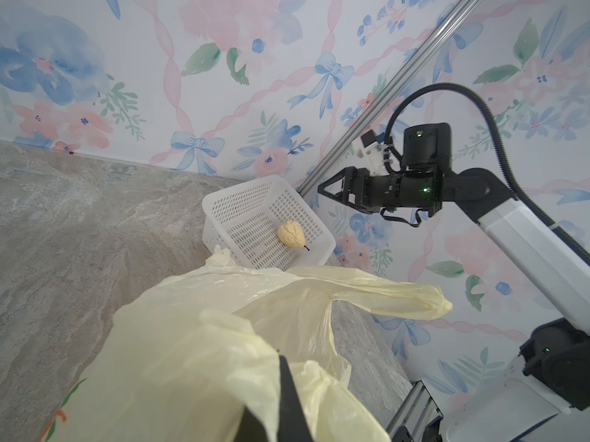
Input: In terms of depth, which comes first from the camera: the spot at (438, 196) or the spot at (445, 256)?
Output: spot at (438, 196)
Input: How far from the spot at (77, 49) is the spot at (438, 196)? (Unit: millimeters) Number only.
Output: 621
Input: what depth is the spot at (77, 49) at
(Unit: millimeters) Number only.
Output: 374
